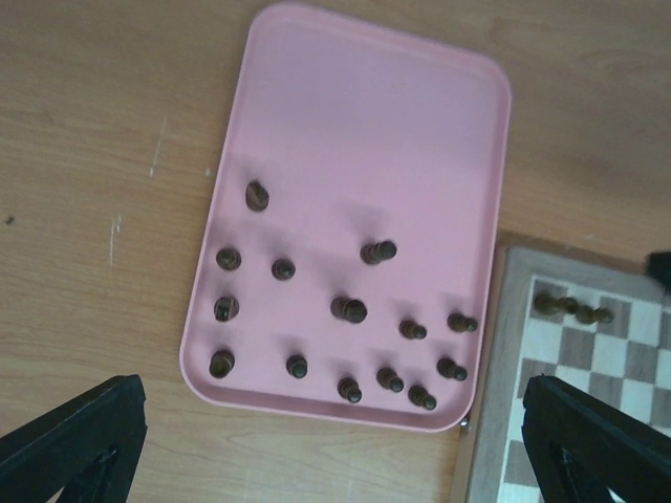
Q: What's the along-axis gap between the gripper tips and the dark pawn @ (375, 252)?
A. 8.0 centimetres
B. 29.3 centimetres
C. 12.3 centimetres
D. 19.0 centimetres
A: D.
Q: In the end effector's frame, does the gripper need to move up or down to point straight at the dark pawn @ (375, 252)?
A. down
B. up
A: A.
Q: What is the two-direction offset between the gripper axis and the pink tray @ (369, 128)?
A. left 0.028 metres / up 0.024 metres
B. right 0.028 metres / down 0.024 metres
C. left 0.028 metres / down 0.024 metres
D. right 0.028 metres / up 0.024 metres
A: D.
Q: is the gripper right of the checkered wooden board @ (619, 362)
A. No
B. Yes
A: A.
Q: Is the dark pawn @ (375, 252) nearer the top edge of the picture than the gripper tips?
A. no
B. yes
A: B.
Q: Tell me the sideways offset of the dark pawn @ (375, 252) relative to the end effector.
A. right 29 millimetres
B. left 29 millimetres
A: A.
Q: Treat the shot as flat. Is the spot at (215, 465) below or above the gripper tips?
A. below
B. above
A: A.
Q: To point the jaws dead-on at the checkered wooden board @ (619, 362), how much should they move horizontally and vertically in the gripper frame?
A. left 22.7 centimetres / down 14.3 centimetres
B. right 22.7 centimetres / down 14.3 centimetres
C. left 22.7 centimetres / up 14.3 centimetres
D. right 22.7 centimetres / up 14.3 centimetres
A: B.
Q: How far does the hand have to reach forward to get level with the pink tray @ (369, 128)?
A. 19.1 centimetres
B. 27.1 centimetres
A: B.
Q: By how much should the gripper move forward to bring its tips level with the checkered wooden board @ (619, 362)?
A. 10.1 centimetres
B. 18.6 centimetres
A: B.
